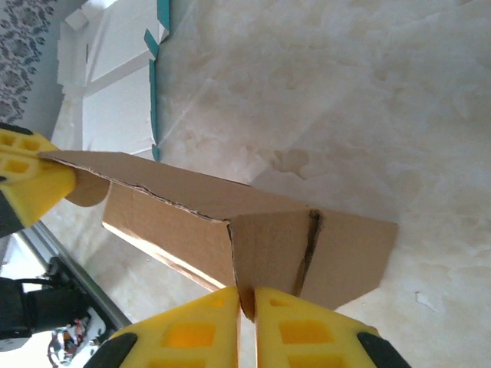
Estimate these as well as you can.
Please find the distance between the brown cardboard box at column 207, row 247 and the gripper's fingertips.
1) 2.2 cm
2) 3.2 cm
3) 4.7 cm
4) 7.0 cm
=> 3)
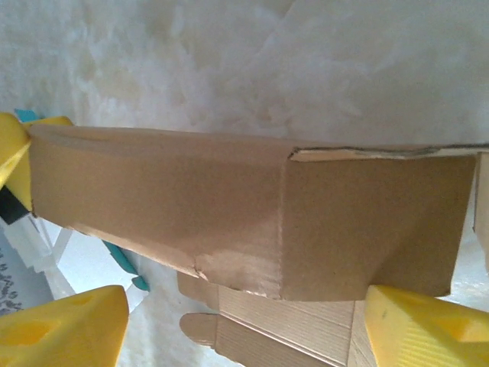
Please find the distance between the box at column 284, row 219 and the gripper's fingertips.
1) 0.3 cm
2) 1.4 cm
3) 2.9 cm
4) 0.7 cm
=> 3)
